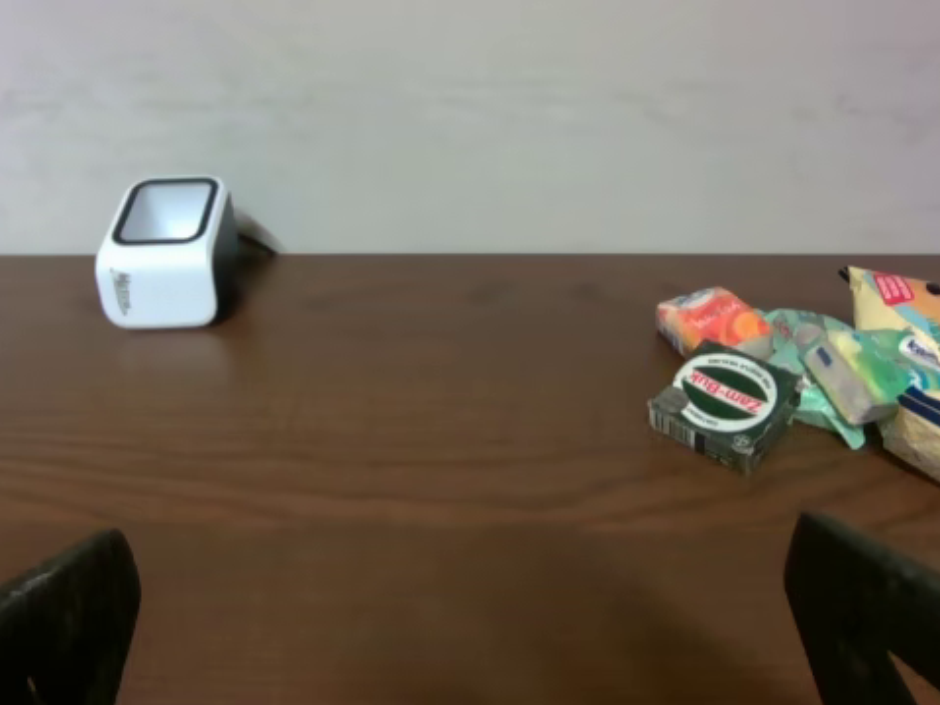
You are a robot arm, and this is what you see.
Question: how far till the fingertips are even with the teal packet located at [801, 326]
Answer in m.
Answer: Something like 0.323 m.

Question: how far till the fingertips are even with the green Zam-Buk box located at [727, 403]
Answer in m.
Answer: Something like 0.243 m.

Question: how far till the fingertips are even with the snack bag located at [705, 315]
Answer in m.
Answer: Something like 0.338 m.

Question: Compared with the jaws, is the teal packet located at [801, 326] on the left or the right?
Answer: Confirmed: right.

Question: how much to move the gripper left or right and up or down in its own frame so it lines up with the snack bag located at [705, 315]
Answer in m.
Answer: To center the snack bag located at [705, 315] on the tool axis, the gripper moves 0.174 m to the right and 0.089 m down.

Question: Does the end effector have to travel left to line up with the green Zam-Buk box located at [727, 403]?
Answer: No.

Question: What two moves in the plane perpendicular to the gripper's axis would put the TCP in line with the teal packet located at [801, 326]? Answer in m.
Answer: Aligning the claw with the teal packet located at [801, 326] in the gripper's own frame takes 0.234 m to the right and 0.091 m down.

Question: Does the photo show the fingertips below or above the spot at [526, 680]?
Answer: The fingertips appear above the spot at [526, 680] in the photo.

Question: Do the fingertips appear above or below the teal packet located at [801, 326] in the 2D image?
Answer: In the 2D image, the fingertips are below the teal packet located at [801, 326].

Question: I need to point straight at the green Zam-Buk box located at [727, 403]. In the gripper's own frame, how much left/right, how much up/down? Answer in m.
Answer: Shift 0.155 m to the right and 0.105 m down.

